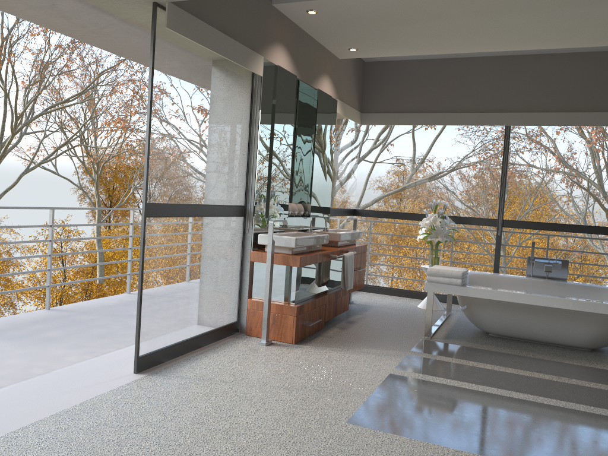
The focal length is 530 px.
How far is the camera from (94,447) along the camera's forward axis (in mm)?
2353

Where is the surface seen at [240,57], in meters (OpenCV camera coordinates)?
(-0.49, -1.26, 4.02)

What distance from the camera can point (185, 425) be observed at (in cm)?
264

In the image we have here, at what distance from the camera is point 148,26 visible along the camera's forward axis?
3.71 metres

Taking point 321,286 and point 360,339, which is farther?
point 321,286

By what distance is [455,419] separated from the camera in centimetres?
294

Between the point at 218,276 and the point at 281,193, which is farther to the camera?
the point at 218,276

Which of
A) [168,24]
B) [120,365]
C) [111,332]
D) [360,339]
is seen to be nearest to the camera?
[168,24]

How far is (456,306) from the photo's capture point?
6.33 m

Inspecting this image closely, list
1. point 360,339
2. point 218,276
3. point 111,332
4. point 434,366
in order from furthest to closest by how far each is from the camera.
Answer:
point 218,276 → point 360,339 → point 111,332 → point 434,366

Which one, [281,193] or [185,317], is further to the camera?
[185,317]

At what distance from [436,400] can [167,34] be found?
6.21 metres

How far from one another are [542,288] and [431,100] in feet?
8.57

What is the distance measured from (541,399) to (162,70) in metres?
6.32

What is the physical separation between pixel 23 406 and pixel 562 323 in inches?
161

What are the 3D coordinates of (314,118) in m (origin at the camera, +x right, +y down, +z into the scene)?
(0.11, -1.08, 5.44)

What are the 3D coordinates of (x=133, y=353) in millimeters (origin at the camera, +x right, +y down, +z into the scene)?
(-1209, 926, 3728)

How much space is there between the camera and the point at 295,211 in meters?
5.25

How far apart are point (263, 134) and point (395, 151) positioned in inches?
191

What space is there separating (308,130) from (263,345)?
2.37 meters

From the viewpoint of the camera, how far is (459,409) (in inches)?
121

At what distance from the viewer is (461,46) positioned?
17.2 feet

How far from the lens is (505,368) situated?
3956mm
